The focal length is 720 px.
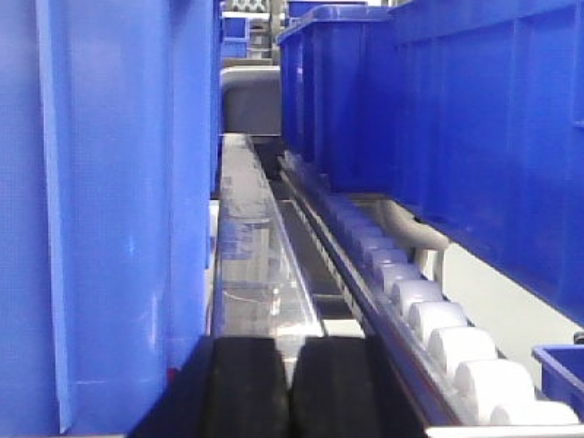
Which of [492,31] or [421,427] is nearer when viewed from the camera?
[421,427]

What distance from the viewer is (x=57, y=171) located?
17.4cm

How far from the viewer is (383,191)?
2.204 ft

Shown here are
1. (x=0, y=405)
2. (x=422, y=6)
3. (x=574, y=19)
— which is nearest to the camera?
(x=0, y=405)

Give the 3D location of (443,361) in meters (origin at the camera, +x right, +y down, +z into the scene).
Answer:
(0.069, 0.065, 0.338)

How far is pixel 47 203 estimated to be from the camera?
0.175m

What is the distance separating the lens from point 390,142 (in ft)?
2.107

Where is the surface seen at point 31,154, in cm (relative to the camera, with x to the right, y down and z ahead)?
(-6.5, -1.6, 17.7)

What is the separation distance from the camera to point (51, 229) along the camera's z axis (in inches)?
6.99

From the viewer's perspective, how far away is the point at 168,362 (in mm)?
229

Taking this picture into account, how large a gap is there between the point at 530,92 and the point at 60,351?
238 mm

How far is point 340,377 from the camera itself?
0.096 m

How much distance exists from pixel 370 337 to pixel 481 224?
310mm

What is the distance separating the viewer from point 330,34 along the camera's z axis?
0.641 meters

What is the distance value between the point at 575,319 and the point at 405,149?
27.4 cm

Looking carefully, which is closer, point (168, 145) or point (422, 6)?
point (168, 145)

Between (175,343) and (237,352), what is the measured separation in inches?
5.19

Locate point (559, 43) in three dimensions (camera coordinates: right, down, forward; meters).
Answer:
(0.110, -0.073, 0.296)

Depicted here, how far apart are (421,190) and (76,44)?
0.365 metres

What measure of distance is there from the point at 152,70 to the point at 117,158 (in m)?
0.024

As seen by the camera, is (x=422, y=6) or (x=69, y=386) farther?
(x=422, y=6)

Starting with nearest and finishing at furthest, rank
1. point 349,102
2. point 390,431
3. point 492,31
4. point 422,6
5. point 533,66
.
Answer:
point 390,431, point 533,66, point 492,31, point 422,6, point 349,102

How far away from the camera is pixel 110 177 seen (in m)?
0.184
